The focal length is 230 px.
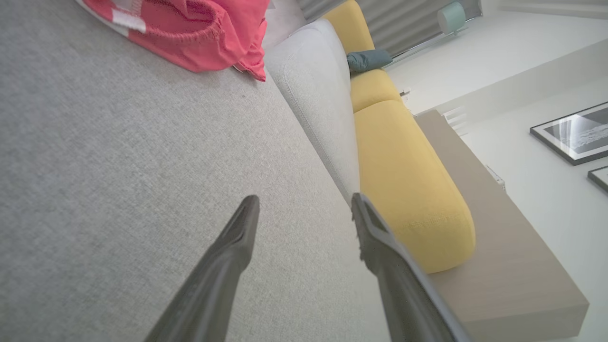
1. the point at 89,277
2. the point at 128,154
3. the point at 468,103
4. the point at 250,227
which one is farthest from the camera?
the point at 468,103

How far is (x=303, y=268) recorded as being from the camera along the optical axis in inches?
10.44

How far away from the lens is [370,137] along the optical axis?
4.232 ft

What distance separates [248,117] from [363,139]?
1.120 meters

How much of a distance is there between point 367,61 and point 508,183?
161.1cm

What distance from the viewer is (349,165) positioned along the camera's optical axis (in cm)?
78.7

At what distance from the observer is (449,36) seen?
2875 millimetres

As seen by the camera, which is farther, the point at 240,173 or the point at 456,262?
the point at 456,262

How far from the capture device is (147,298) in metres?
0.131

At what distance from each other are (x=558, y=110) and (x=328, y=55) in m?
1.666

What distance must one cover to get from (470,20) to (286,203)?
4.153 meters

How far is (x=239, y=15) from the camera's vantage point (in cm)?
21.5

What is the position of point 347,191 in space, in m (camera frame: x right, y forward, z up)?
(0.144, 0.759, -0.032)

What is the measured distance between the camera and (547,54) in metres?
1.594

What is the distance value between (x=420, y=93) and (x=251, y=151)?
2300 mm

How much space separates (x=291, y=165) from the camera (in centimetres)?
32.4

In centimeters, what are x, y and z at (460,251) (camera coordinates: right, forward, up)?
(53.9, 78.4, -24.3)

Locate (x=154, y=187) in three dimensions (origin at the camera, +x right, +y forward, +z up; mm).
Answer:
(-98, 150, -4)

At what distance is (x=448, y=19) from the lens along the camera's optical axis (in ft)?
8.525

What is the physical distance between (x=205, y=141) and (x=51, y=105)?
0.098 m

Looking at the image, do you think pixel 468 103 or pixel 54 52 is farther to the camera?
pixel 468 103

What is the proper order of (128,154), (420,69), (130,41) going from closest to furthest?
(128,154)
(130,41)
(420,69)

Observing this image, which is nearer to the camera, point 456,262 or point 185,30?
point 185,30
